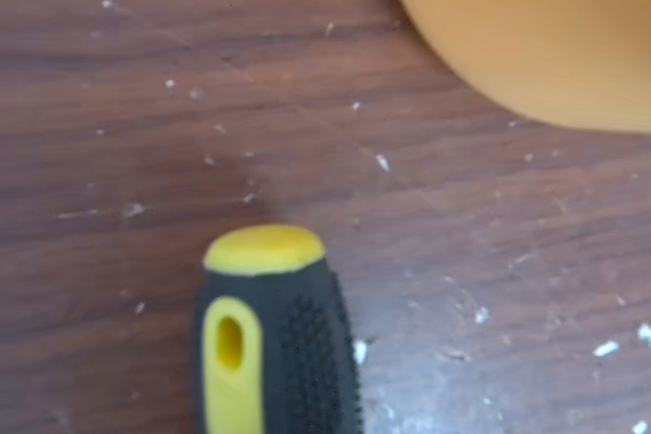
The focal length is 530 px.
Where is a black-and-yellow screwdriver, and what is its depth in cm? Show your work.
Pixel: (277, 372)
Opposite edges: (198, 428), (361, 420)
Apparent size = √((361 - 198)² + (428 - 420)²) = 163 px
Real size ≈ 2.3 cm
Depth = focal length · real size / apparent size = 530 · 2.3 / 163 = 7.5 cm
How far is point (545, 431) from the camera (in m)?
0.109
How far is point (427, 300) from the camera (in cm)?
10.2
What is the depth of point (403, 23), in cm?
9.7
